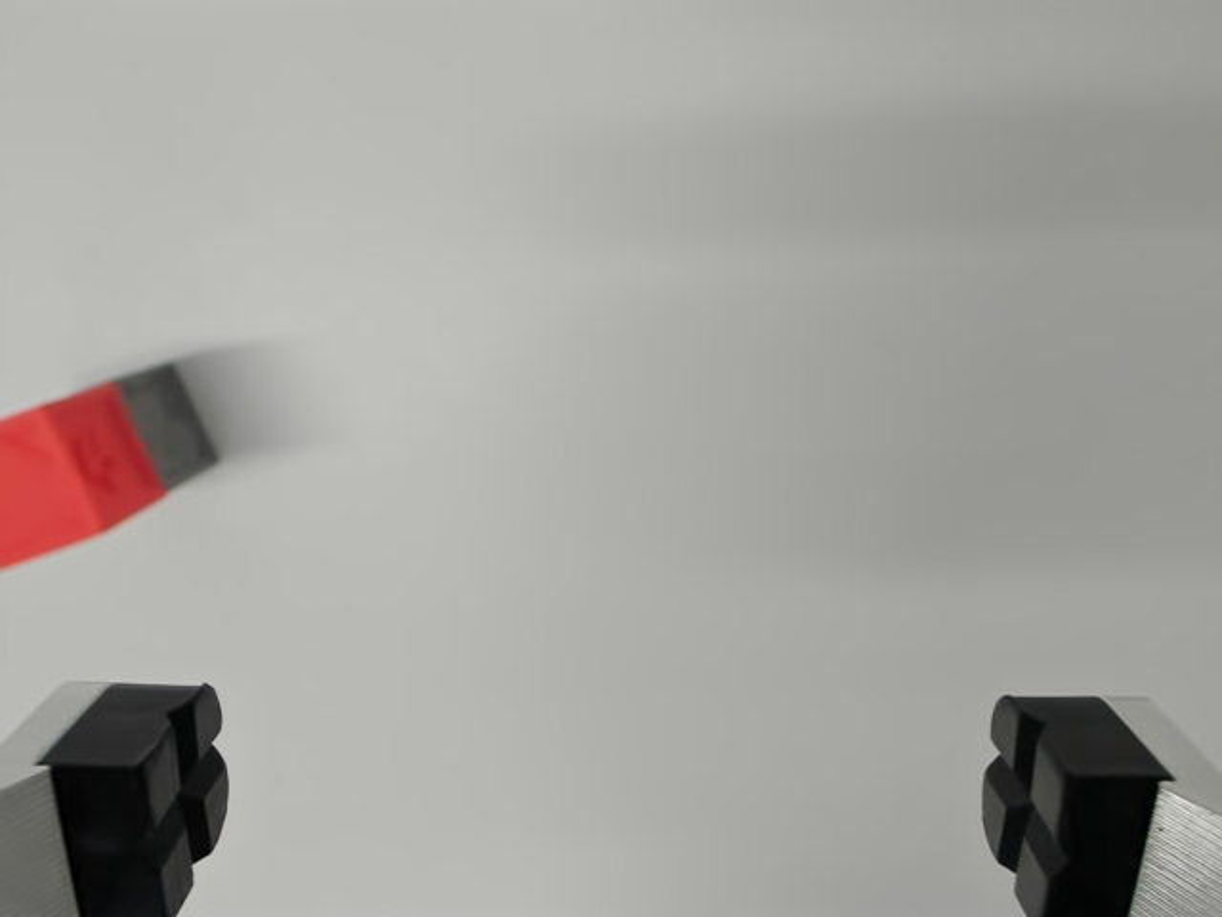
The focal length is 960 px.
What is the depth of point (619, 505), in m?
0.478
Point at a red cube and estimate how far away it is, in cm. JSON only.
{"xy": [67, 478], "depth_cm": 37.1}
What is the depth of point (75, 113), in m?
0.443
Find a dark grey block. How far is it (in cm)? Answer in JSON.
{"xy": [168, 421], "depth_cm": 44.8}
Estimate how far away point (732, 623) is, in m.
0.491
